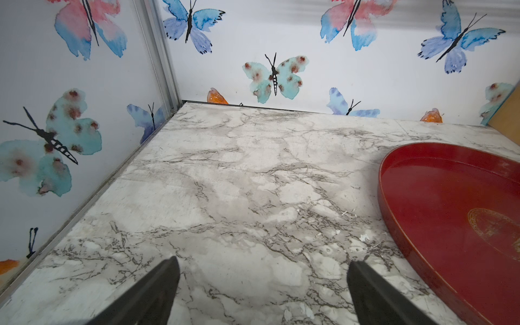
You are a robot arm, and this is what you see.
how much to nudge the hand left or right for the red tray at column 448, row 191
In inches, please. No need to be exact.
11 in to the right
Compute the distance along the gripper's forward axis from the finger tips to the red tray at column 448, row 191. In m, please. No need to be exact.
about 0.16 m
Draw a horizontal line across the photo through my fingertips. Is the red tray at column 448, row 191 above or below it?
above
